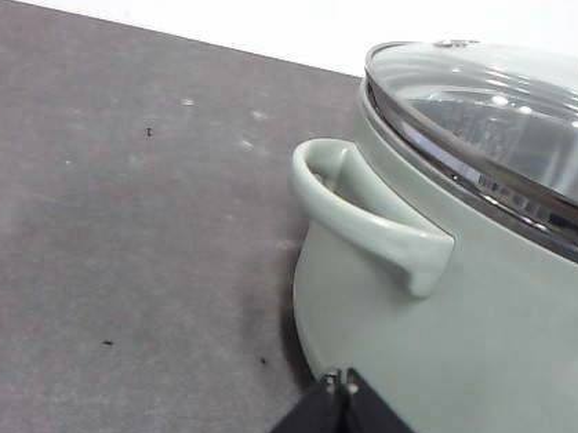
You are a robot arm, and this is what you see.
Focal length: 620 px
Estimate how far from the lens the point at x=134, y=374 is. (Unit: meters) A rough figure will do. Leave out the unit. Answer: 0.29
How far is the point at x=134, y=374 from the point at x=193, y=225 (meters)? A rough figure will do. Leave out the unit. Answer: 0.14
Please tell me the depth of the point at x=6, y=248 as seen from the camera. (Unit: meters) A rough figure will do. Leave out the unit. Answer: 0.34
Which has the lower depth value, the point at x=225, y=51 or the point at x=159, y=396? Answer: point at x=159, y=396
